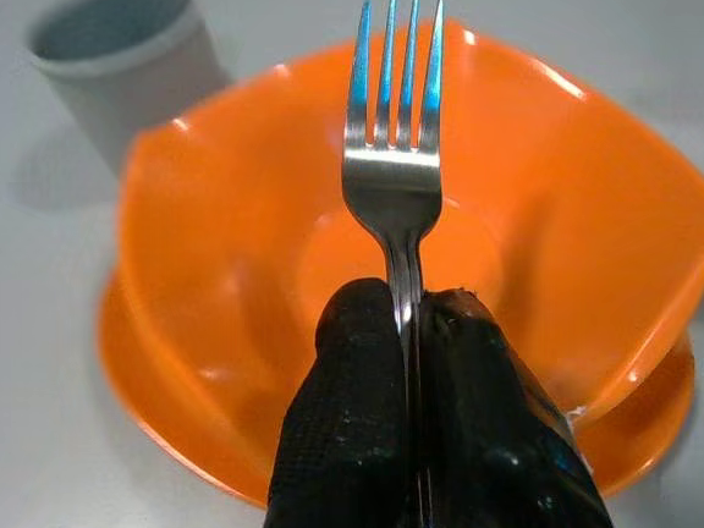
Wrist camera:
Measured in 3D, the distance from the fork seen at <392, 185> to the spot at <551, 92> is 4.6 inches.
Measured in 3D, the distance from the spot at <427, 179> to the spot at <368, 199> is 0.6 inches.
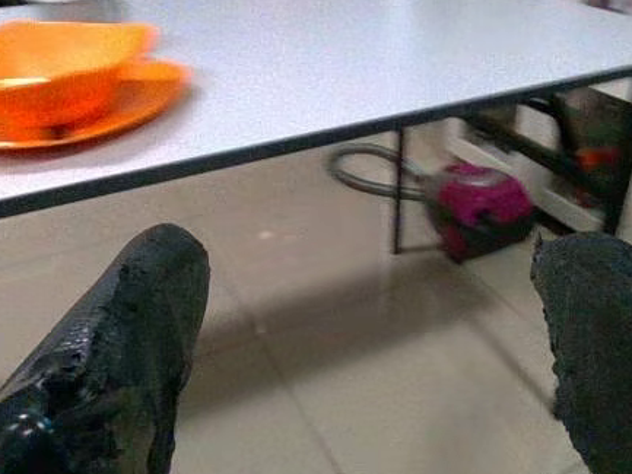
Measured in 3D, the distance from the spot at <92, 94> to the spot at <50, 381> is 18.4 inches.
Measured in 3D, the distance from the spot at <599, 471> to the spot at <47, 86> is 18.2 inches.
